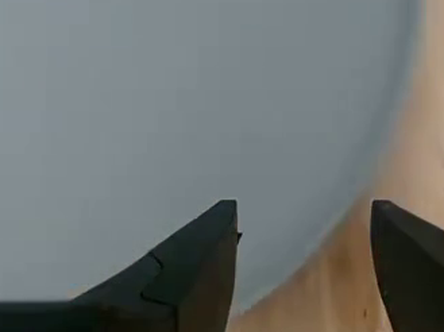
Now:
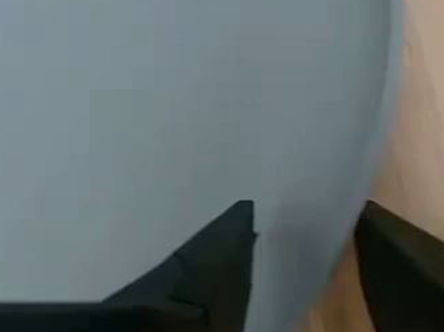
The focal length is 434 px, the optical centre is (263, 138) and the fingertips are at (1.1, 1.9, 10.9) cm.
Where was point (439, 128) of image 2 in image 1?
[438, 123]
